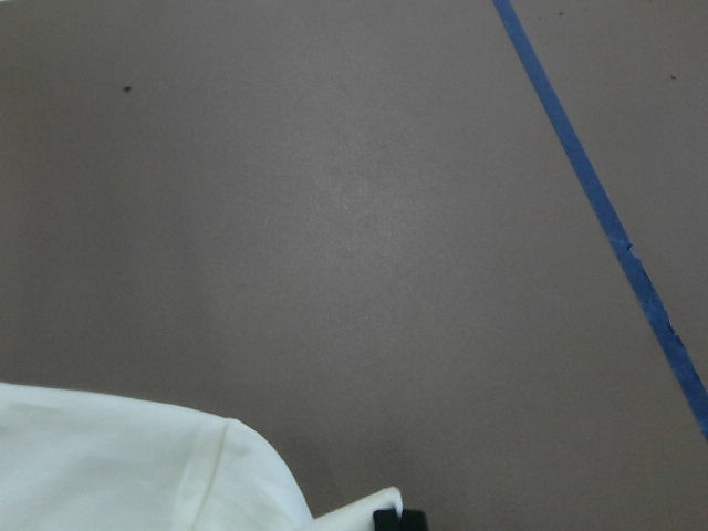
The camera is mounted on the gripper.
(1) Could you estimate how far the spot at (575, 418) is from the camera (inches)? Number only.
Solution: 8
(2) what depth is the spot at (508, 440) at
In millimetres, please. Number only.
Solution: 205
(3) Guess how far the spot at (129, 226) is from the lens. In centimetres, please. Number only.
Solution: 24
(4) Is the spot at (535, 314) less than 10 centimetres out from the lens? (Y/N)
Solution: N
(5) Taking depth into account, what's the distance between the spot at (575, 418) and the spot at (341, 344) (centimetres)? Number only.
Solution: 10
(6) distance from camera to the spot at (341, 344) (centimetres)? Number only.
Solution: 22
